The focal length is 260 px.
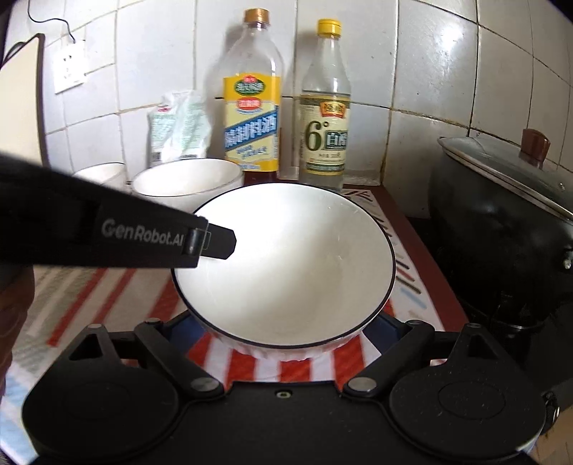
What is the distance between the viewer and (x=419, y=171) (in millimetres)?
395

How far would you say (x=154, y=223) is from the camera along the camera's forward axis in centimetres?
6.5

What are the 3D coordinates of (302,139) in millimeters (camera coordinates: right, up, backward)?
(27, 143, -330)

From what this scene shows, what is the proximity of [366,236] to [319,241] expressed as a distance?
1.24 inches

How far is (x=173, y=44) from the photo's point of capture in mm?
300

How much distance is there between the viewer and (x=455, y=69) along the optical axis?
288 mm

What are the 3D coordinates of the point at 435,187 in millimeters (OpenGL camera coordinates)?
(188, 74, -283)

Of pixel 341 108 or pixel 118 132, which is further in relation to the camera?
pixel 118 132

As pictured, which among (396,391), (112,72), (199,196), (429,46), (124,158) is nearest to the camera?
(396,391)

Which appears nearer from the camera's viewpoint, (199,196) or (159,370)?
(159,370)

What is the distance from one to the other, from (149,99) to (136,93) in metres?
0.030

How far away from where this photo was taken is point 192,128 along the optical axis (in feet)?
1.164

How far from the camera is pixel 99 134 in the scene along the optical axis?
0.381m

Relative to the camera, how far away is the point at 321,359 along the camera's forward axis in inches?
6.13

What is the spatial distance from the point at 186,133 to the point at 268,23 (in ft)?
0.663

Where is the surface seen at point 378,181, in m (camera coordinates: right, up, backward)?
(0.159, 0.110, -0.411)

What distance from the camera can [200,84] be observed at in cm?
34.1

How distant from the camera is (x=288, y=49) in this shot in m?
0.308

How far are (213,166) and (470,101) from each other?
1.386 feet

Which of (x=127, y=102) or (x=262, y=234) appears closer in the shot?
(x=262, y=234)

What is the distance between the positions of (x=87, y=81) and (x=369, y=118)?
0.503m

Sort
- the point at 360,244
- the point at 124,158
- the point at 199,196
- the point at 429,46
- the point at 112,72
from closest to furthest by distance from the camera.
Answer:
the point at 360,244 → the point at 199,196 → the point at 429,46 → the point at 112,72 → the point at 124,158

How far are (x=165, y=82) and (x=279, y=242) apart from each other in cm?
36.2
